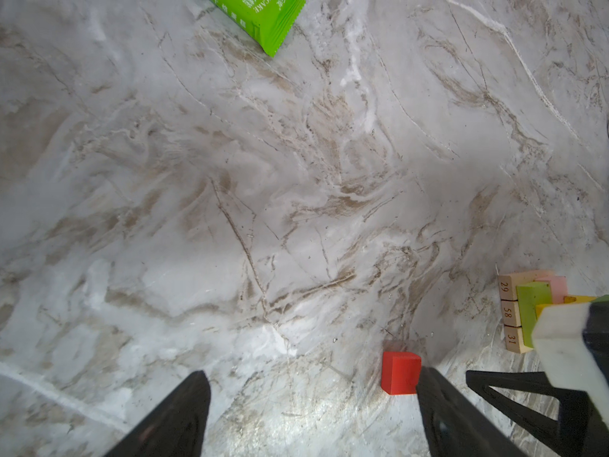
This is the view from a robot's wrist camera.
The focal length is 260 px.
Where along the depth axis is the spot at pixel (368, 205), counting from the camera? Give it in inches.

9.4 in.

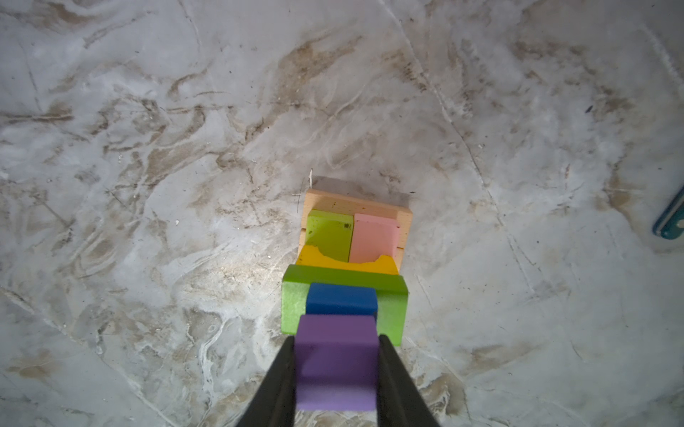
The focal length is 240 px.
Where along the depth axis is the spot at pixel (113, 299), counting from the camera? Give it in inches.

8.2 in.

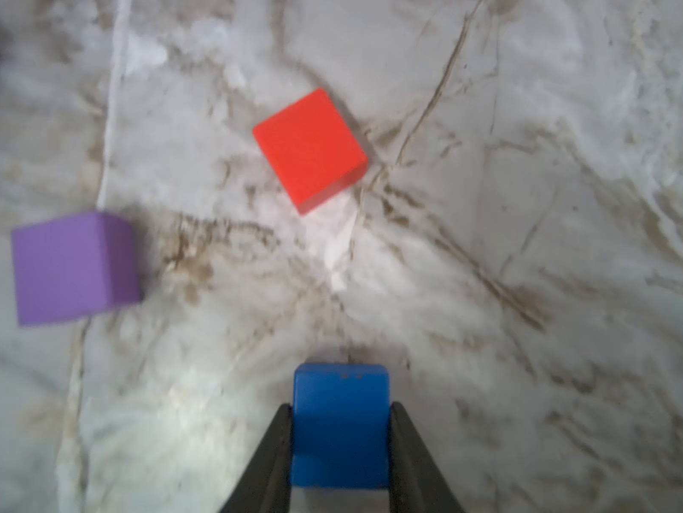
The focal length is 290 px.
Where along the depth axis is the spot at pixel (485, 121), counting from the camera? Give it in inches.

4.7 in.

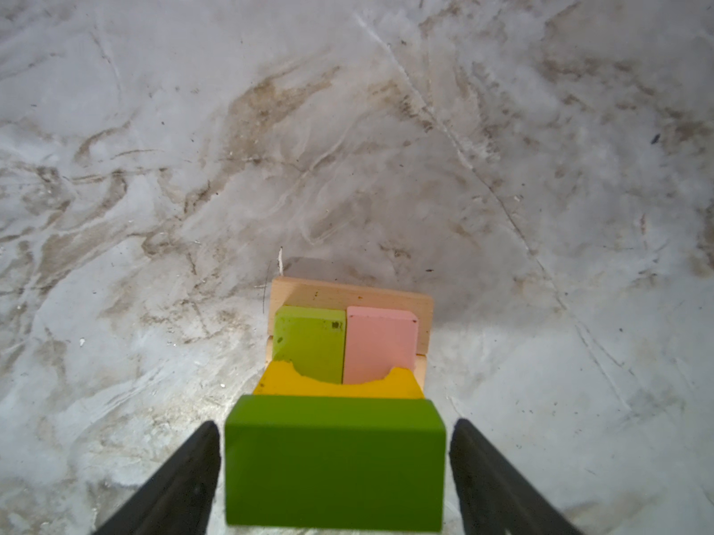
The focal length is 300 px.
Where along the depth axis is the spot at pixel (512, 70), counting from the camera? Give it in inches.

5.7 in.

